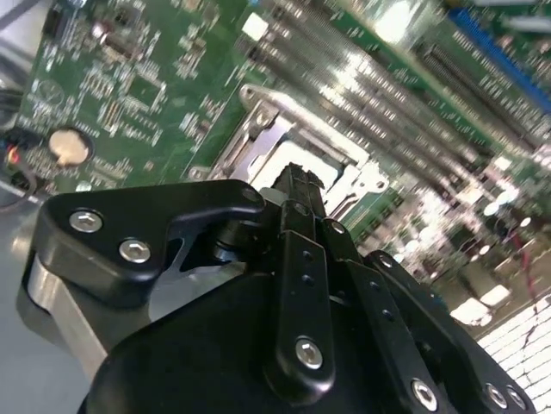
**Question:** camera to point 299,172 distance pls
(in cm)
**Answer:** 15.4

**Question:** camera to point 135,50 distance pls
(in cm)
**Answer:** 16.5

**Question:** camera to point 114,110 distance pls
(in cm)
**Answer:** 18.0

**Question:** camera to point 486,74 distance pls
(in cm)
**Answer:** 17.4

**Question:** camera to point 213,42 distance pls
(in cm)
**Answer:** 16.4

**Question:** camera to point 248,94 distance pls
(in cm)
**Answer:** 17.7

